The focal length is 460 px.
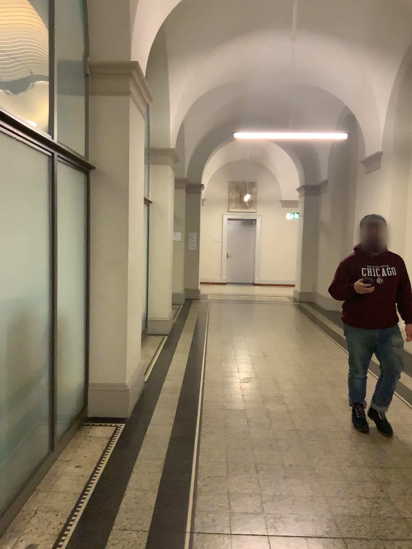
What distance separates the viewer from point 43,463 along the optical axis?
10.1 ft

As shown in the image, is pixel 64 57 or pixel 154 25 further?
pixel 154 25

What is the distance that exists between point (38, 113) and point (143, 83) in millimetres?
1827

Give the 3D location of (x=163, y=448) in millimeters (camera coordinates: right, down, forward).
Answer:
(-314, 1341, 3398)

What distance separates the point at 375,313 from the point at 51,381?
2572mm

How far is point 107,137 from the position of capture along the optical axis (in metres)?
3.89

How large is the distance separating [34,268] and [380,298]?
267 cm

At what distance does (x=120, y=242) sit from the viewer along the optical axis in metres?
3.97

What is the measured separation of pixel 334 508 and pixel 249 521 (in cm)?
54

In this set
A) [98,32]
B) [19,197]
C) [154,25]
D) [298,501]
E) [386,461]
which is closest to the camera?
[19,197]

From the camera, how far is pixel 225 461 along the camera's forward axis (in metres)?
3.23

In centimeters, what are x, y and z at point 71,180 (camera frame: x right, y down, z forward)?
(-106, -70, 360)

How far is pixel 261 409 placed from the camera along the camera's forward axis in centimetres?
421

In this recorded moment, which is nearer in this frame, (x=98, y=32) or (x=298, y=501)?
(x=298, y=501)

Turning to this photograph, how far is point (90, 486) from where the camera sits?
112 inches

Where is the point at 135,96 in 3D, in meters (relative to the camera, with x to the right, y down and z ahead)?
(-0.63, -1.55, 4.11)

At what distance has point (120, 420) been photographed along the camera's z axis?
390cm

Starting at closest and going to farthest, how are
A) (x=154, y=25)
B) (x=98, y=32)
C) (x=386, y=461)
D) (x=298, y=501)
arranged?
1. (x=298, y=501)
2. (x=386, y=461)
3. (x=98, y=32)
4. (x=154, y=25)

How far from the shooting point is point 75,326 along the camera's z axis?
3969 mm

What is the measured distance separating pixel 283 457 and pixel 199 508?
35.2 inches

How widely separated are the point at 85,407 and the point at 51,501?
141cm

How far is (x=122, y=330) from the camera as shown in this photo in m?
4.03
